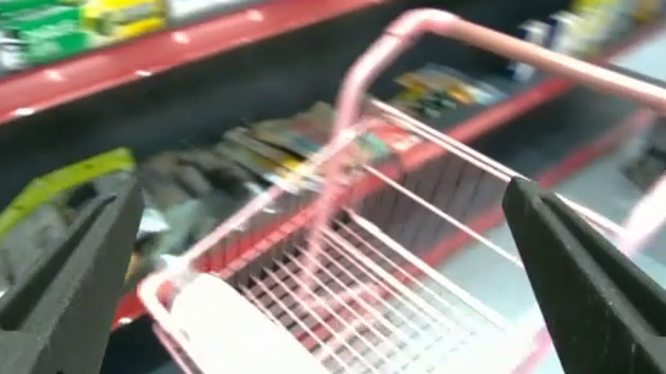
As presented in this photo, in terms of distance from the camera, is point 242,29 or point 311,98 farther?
point 311,98

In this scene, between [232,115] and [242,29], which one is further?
[232,115]

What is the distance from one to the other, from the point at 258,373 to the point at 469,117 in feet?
2.841

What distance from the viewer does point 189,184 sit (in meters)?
0.876

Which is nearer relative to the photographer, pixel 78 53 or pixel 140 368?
pixel 78 53

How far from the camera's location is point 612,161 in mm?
1649

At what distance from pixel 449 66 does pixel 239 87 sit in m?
0.582

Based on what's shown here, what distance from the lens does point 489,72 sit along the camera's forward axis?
49.76 inches

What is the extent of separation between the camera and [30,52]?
0.490m

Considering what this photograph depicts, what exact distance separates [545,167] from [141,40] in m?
1.286

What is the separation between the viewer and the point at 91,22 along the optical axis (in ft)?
1.708

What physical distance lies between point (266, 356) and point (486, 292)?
100.9 cm

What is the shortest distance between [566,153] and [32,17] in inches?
58.79

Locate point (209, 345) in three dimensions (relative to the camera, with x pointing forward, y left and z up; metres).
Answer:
(0.446, 0.122, -0.156)

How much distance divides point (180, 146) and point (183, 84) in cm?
13.5

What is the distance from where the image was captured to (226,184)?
88.4 cm

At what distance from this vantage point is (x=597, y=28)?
1.313 metres

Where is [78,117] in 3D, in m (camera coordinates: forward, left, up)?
(0.787, 0.444, 0.121)

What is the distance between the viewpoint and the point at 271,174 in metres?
0.938

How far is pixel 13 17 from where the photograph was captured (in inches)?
18.91

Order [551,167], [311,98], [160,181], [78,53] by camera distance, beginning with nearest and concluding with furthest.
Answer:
1. [78,53]
2. [160,181]
3. [311,98]
4. [551,167]

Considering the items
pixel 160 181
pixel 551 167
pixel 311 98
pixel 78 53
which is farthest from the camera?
pixel 551 167

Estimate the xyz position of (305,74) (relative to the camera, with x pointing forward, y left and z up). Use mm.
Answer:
(1063, 66, 248)
